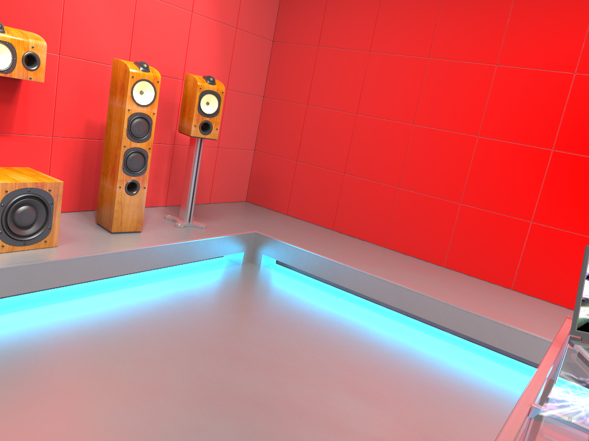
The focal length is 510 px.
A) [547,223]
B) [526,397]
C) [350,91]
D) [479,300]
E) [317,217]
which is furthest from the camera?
[317,217]

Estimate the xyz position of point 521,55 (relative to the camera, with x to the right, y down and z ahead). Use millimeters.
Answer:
(1538, -1121, 3458)

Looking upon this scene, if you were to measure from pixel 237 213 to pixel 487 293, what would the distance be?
2074 mm

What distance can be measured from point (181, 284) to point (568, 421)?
2.53 metres

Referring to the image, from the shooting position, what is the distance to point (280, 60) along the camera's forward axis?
458 centimetres

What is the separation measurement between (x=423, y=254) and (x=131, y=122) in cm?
233

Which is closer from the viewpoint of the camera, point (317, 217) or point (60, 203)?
point (60, 203)

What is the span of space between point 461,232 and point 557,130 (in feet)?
3.09

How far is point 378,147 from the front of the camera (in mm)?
4103

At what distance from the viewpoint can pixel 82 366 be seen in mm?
2133

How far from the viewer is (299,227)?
14.0 ft

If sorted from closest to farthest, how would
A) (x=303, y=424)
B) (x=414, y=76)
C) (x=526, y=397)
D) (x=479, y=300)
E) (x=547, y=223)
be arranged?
(x=526, y=397), (x=303, y=424), (x=479, y=300), (x=547, y=223), (x=414, y=76)

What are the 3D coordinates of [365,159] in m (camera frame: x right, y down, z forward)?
(0.58, -0.50, 4.18)

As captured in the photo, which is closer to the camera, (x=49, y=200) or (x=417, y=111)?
(x=49, y=200)

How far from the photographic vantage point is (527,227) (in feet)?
11.5

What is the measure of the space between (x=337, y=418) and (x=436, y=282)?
1583mm

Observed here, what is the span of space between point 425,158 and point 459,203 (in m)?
0.43

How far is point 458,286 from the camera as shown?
3.43 meters

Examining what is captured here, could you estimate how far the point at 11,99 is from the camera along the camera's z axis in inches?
116

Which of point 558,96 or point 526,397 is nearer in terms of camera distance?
point 526,397

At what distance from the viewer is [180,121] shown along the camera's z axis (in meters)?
3.58

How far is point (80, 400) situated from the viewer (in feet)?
6.27

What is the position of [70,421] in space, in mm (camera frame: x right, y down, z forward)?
(-785, 705, 1788)
